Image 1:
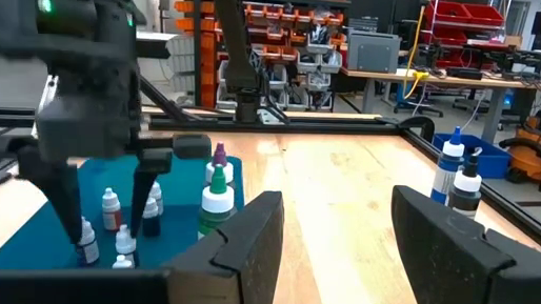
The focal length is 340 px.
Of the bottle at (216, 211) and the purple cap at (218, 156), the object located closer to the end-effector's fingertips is the bottle.
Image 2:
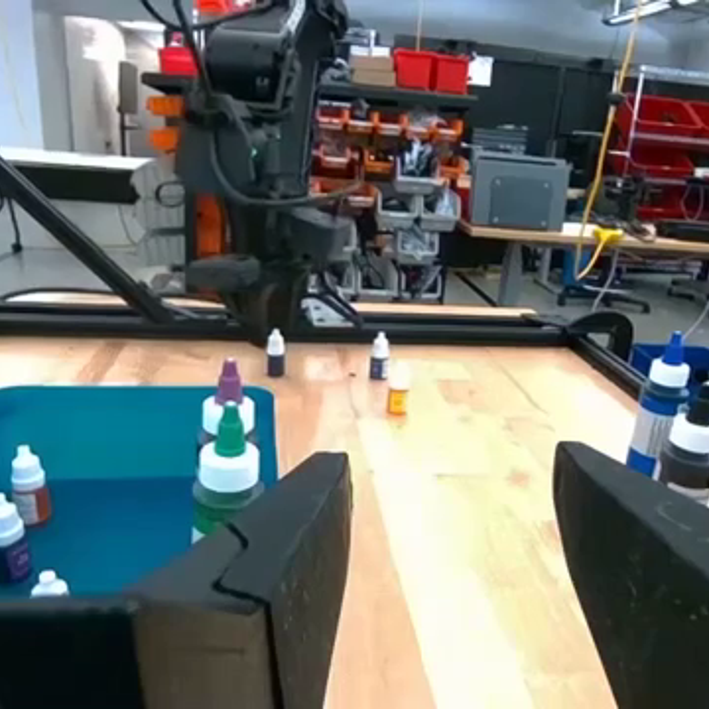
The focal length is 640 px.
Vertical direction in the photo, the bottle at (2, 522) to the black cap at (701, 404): up.
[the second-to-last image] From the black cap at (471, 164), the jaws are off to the left as seen in the photo.
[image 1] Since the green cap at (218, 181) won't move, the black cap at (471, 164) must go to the left in the image to meet it.
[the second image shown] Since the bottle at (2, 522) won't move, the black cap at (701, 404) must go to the left in the image to meet it.
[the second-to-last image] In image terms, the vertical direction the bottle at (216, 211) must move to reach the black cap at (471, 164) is up.
